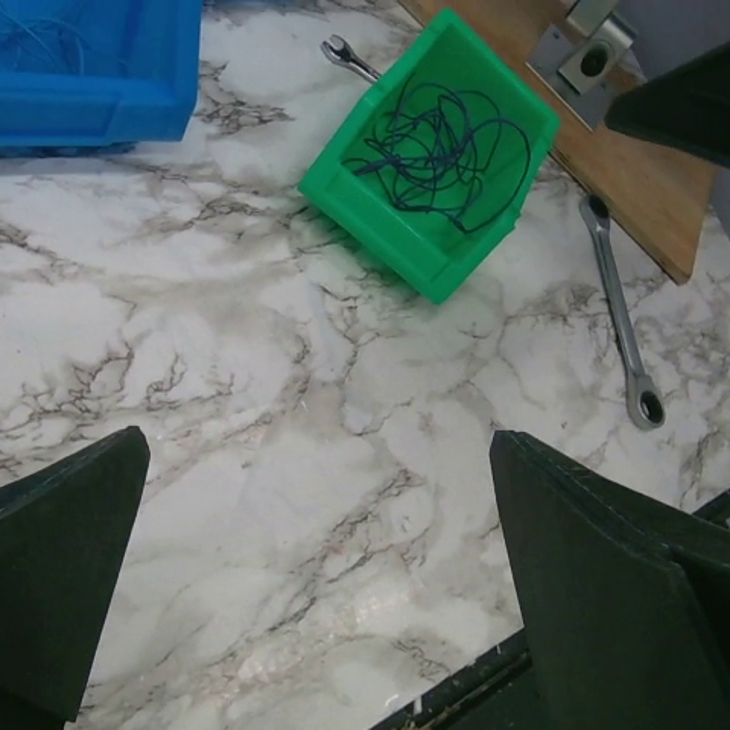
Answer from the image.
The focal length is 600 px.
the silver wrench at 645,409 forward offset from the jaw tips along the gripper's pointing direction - 21.9 cm
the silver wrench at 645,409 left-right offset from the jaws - Right by 26.1 cm
